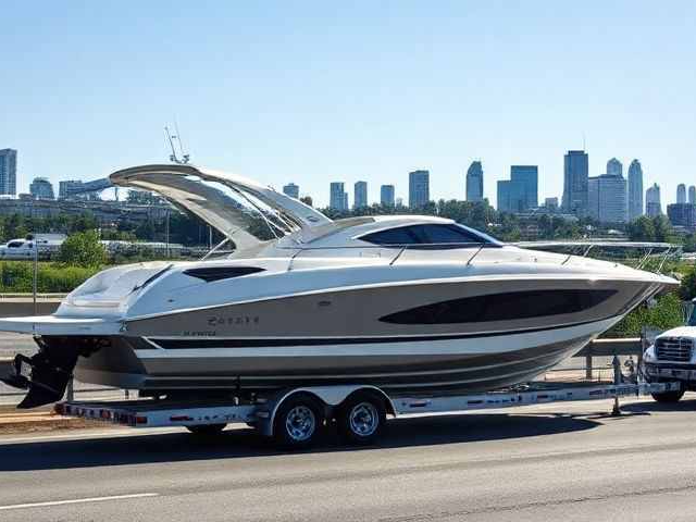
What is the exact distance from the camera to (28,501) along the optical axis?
35.8 ft

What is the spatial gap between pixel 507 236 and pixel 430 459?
25407mm

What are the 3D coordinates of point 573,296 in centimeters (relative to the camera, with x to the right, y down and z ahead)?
(368, 58, 1880)

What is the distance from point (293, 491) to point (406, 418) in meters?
8.50

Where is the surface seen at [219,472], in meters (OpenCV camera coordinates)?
(-1.48, 2.43, 13.17)

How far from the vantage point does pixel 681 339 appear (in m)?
21.9

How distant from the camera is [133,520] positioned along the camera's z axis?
10.0m

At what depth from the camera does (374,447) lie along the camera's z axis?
15696mm

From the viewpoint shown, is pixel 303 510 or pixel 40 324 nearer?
pixel 303 510

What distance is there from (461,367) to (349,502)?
690 centimetres

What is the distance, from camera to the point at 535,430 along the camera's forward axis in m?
17.8

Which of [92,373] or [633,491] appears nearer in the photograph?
[633,491]

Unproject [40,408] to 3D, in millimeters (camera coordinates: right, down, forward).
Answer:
(-5248, 2517, 19523)

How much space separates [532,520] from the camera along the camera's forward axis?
1027cm

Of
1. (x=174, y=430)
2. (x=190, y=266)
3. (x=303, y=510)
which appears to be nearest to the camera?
(x=303, y=510)

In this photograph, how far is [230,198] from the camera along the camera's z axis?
18704 mm

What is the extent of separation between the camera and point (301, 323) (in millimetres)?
15937

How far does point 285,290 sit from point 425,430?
148 inches

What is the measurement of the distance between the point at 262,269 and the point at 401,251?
97.8 inches

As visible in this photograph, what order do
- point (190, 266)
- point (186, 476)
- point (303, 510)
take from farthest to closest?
point (190, 266) > point (186, 476) > point (303, 510)

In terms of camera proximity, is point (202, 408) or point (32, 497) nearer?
point (32, 497)

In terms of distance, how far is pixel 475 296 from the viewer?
57.4 ft

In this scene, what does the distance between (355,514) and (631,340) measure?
16.9 meters
